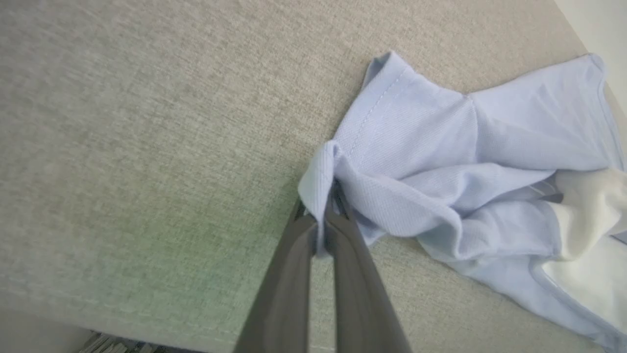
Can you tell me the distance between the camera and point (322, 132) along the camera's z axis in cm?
12.2

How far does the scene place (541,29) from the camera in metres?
0.222

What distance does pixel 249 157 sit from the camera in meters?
0.109

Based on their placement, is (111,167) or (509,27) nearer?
(111,167)

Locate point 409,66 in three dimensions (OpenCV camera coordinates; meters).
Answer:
(0.053, -0.056, 0.132)

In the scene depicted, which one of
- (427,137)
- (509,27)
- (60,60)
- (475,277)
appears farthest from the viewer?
(509,27)

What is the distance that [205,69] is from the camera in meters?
0.103

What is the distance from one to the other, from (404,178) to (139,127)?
0.418ft

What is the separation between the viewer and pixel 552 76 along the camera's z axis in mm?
192

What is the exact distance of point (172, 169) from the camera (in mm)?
99

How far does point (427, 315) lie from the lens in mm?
147

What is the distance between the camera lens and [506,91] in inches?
6.63

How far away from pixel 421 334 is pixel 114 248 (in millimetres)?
172

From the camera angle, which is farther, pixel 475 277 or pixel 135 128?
pixel 475 277

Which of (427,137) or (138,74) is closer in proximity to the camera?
(138,74)

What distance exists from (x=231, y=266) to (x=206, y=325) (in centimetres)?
3.2

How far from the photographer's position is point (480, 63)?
172 millimetres

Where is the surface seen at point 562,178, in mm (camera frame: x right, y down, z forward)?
(193, 8, 177)

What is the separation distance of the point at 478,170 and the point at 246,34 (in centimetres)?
14.4

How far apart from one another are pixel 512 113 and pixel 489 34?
0.068 m

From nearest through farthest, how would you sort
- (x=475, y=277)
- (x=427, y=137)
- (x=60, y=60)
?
(x=60, y=60) < (x=427, y=137) < (x=475, y=277)

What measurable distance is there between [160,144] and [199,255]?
0.165 feet

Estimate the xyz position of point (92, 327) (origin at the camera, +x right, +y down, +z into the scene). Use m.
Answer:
(-0.096, 0.070, 0.098)
